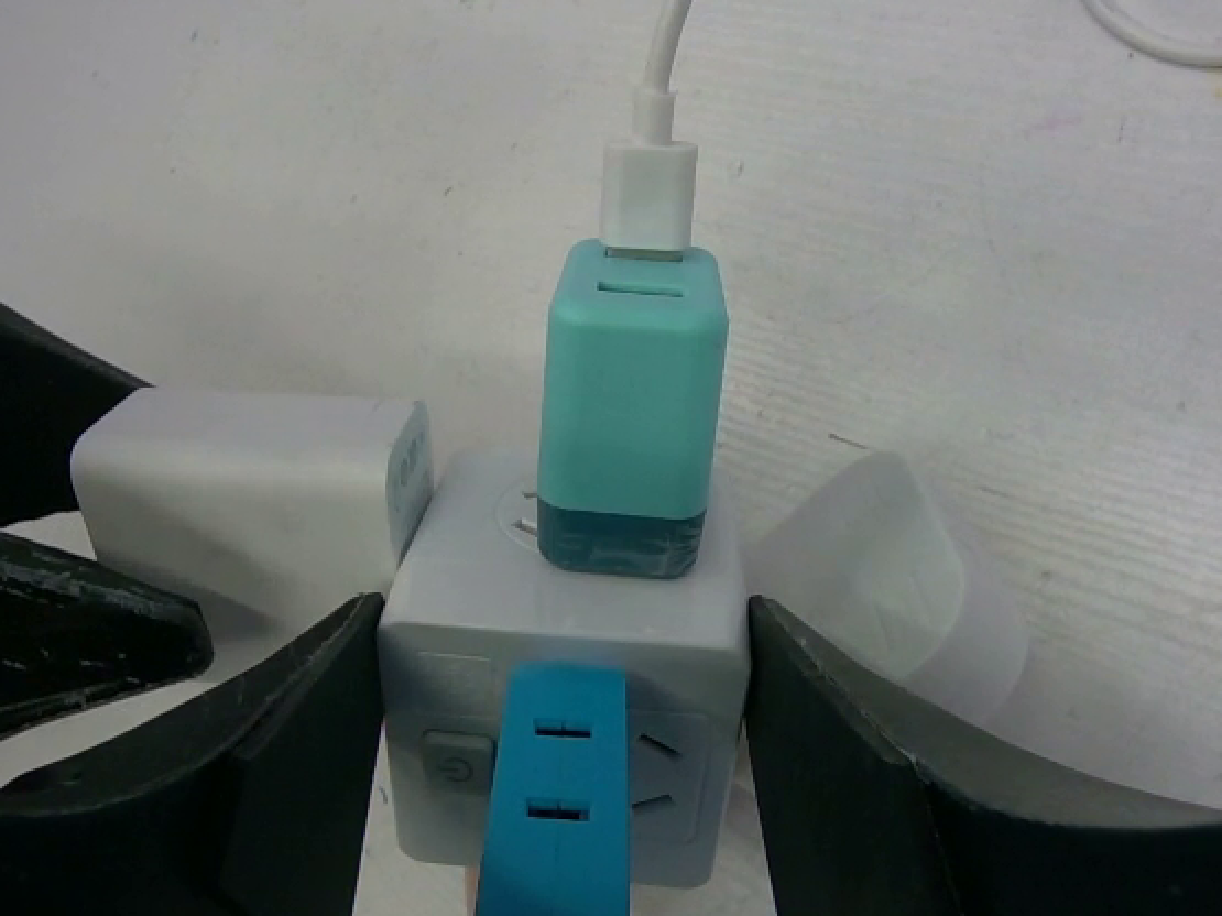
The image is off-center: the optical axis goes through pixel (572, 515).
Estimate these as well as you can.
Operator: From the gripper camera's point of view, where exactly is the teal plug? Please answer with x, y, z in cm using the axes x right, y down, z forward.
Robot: (0.9, -2.3, 11.9)
